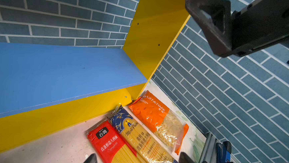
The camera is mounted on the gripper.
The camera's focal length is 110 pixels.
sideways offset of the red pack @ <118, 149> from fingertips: 5.5 cm left.
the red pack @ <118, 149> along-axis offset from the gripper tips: 17.6 cm.
